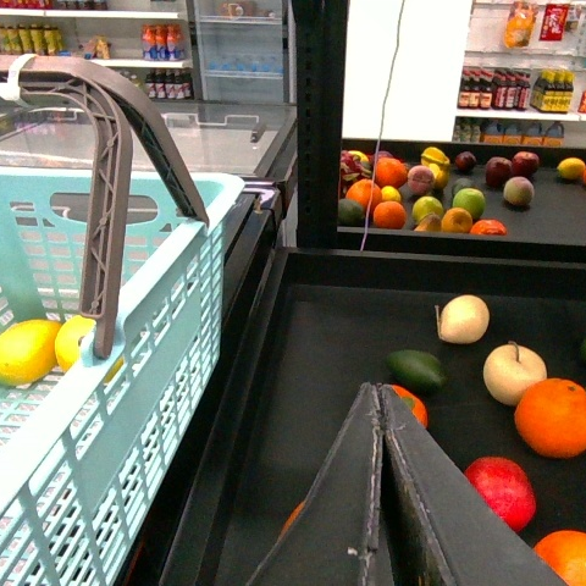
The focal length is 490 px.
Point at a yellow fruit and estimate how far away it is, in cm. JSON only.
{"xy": [20, 357], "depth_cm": 45.7}
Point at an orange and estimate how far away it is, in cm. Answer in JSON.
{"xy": [557, 420], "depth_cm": 57.2}
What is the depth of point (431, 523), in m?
0.06
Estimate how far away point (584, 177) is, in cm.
157.2
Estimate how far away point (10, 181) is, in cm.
45.2
